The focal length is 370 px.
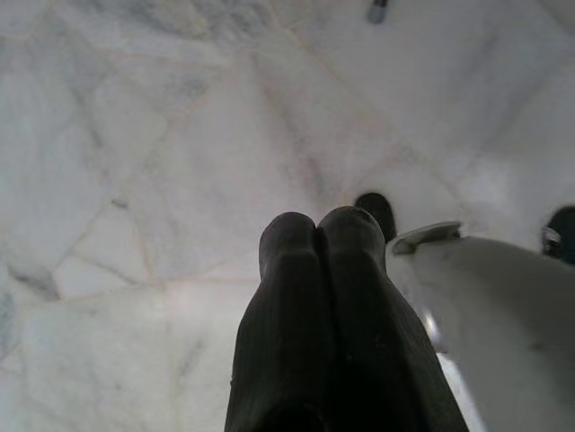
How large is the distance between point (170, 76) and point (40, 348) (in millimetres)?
583

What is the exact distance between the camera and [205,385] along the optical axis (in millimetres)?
694

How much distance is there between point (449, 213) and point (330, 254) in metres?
0.588

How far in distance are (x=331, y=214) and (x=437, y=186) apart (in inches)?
22.01

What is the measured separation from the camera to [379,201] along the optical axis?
61.6 cm

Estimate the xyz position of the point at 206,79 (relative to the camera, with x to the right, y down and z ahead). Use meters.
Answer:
(-0.145, -0.231, 0.631)

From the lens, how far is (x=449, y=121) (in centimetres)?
59.3

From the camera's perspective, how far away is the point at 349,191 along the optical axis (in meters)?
0.620

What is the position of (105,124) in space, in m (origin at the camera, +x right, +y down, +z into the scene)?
(-0.334, -0.164, 0.666)

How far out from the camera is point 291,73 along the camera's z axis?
61.2 cm

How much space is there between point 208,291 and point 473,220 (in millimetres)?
467

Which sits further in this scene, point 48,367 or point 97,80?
point 48,367

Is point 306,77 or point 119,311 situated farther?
point 119,311

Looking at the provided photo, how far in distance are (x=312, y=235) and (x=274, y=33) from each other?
23.78 inches

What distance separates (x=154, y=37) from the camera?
2.086 feet

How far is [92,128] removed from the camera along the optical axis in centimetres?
67.0

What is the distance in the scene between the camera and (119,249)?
687 millimetres

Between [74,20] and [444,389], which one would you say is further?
[74,20]

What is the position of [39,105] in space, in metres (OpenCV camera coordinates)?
(-0.460, -0.201, 0.676)

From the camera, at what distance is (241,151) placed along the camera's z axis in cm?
63.5

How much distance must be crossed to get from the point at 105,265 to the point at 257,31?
0.496 m

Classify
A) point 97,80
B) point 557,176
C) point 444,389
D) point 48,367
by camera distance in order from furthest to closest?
point 48,367
point 97,80
point 557,176
point 444,389

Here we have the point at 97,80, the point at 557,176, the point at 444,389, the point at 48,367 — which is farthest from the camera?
the point at 48,367
